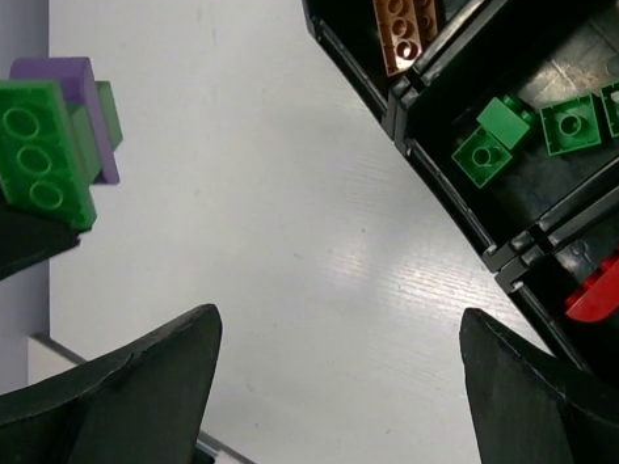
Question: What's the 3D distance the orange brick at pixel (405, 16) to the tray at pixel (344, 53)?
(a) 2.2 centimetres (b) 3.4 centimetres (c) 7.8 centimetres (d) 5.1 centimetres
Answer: (d) 5.1 centimetres

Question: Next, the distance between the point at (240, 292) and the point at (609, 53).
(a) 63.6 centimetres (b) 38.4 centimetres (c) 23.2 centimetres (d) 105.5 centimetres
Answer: (b) 38.4 centimetres

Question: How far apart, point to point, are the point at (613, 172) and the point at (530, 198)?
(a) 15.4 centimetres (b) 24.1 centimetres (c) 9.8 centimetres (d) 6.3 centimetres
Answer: (c) 9.8 centimetres

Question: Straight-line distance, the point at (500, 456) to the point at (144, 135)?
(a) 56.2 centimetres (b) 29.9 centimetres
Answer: (a) 56.2 centimetres

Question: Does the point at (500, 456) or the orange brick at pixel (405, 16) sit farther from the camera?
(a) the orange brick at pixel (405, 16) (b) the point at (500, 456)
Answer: (a) the orange brick at pixel (405, 16)

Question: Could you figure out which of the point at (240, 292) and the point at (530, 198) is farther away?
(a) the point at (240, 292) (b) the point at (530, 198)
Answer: (a) the point at (240, 292)

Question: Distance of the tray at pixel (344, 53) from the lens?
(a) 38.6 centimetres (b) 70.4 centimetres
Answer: (a) 38.6 centimetres

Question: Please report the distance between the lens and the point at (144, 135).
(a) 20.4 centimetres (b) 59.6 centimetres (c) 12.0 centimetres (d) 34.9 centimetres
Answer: (b) 59.6 centimetres

